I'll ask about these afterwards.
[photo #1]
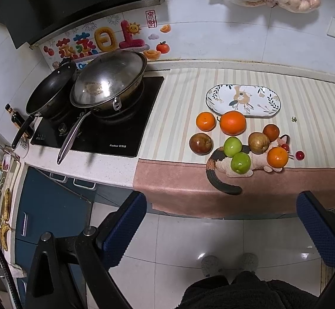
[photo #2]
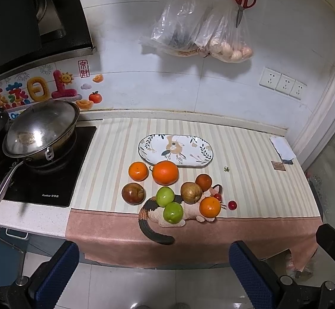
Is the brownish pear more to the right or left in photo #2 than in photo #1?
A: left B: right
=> A
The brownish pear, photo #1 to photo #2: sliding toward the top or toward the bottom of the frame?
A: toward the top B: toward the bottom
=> B
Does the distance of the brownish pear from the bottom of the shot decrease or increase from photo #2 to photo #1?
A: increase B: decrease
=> A
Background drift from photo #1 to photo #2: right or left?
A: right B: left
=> B
